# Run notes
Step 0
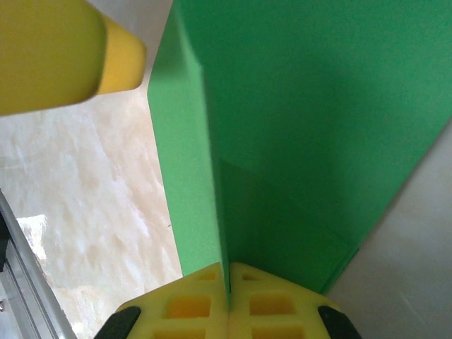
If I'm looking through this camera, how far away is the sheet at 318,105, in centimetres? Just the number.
7.4
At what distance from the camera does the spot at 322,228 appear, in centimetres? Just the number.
7.6
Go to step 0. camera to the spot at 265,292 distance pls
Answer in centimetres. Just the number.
7.1
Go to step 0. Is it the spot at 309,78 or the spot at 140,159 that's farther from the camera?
spot at 140,159
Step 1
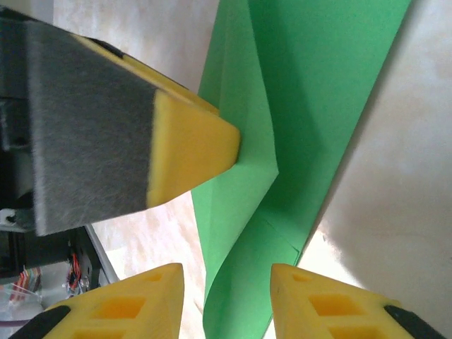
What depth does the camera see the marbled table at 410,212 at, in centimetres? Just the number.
8.3
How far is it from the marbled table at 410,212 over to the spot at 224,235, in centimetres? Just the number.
7.3
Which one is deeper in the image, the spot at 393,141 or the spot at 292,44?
spot at 292,44
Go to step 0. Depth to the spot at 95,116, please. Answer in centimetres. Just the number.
14.5
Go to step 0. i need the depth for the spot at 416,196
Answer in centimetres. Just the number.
6.3
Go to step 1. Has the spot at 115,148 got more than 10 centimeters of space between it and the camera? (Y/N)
N
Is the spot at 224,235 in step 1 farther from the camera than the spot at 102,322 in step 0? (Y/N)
N
